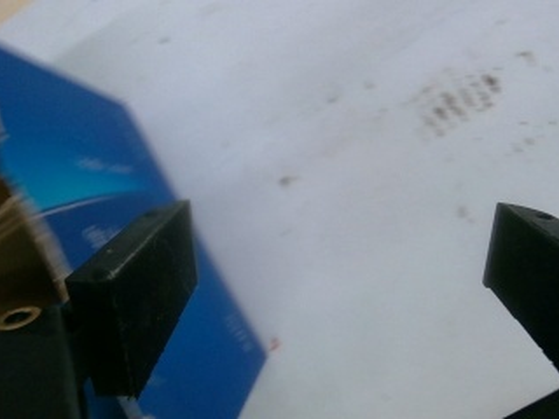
Point (x=220, y=337) vs point (x=392, y=353): is the first one farther from the camera?

No.

In three-dimensional space, how far apart are point (x=220, y=337) and point (x=392, y=353) in cm?

14.2 centimeters.

Point (x=81, y=131) is it farther from camera than point (x=329, y=311)?

No.

From point (x=81, y=131), how far is point (x=13, y=34) in cm?

18.9 centimeters.

